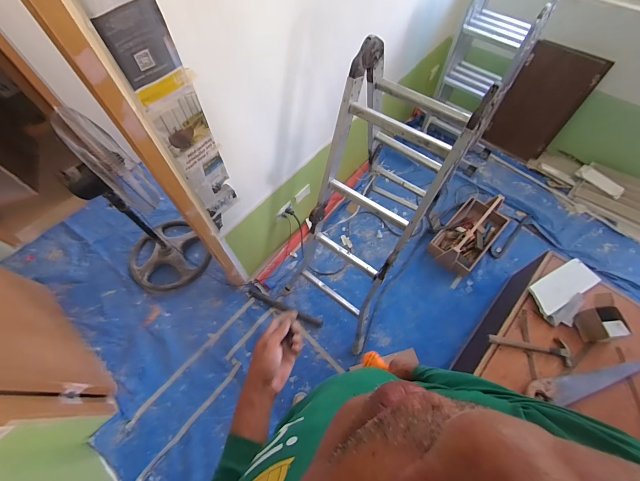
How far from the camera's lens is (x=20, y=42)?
1.317 m

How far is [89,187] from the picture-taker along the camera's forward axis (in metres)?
1.158

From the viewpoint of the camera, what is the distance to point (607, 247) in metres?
1.644

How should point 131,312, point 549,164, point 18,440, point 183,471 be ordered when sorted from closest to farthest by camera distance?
point 18,440, point 183,471, point 131,312, point 549,164

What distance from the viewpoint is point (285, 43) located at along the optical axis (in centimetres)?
96.6

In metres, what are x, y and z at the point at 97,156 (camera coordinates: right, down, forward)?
(-0.845, -0.318, 1.109)

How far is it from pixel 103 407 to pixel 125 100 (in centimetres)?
138.8

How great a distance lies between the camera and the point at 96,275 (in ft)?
5.492

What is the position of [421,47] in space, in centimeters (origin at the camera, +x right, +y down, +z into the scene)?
(59.7, -113.6, 171.8)

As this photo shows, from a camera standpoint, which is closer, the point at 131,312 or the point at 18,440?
the point at 18,440

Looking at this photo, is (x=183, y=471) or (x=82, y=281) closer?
(x=183, y=471)

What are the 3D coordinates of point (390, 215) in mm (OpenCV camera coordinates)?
(242, -87, 996)

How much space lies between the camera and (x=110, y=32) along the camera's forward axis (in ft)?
1.901

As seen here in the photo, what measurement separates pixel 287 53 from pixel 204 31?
0.271 metres

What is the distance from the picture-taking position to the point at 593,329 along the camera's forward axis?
1127 mm

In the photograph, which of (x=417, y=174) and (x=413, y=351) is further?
(x=417, y=174)

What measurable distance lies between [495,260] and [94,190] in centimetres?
199.5

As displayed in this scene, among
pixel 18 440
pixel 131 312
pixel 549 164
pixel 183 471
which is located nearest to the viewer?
pixel 18 440

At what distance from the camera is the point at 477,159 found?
2088 millimetres

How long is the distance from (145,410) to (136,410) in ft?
0.145

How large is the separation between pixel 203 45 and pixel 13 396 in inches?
52.56

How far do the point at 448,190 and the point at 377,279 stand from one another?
106.1 centimetres

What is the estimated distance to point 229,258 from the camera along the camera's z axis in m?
1.376
